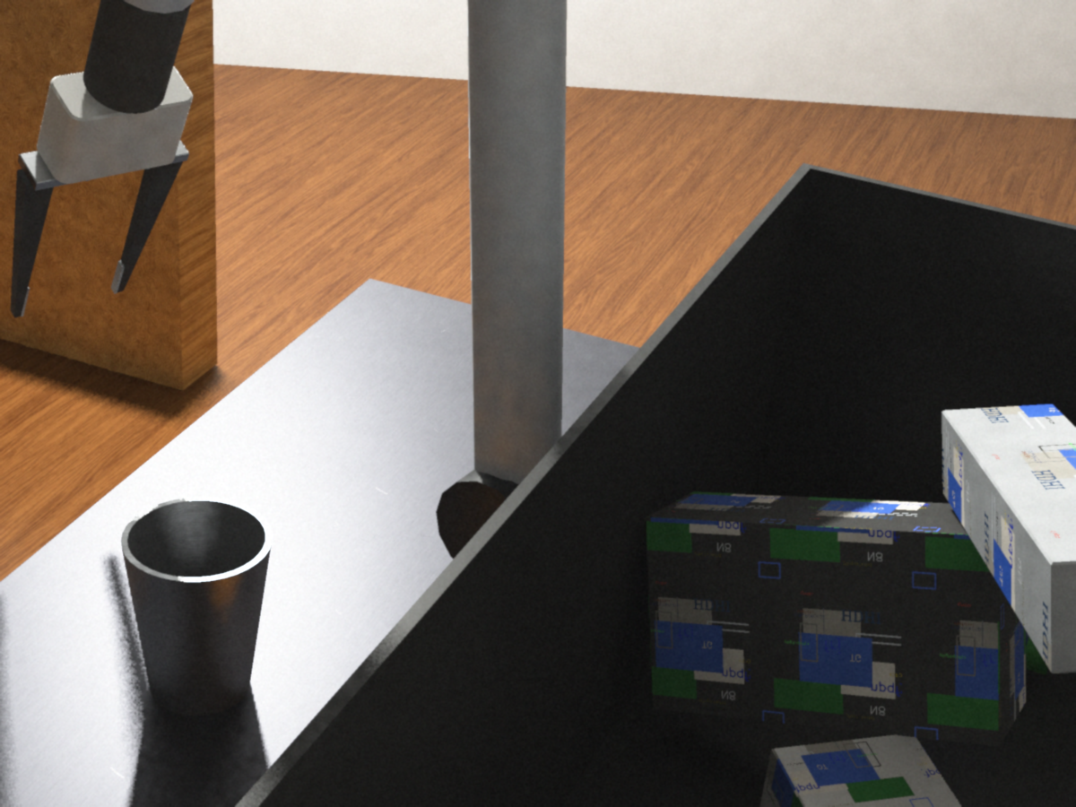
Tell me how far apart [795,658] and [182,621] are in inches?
10.97

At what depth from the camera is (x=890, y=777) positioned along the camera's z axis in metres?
0.693

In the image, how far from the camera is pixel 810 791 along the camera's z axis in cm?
68.2

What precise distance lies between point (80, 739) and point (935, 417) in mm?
483

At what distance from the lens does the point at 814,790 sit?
683 millimetres

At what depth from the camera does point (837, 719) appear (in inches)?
28.69

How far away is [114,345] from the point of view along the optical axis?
240.7 cm

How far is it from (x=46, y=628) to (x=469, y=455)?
11.33 inches

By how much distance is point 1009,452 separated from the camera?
66.6 centimetres

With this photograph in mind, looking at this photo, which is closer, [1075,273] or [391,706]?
[391,706]

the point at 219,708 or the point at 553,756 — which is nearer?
the point at 553,756

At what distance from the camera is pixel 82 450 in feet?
7.358

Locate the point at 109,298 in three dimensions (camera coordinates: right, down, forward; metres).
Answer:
(-0.610, -0.150, 2.371)

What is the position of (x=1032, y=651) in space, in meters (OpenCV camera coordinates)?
(0.251, 0.126, 0.844)

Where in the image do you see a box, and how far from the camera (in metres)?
[830,617], 0.723 metres

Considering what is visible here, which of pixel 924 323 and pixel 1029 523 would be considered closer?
pixel 1029 523

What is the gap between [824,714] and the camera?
73.1 centimetres

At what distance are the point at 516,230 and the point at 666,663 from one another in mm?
209
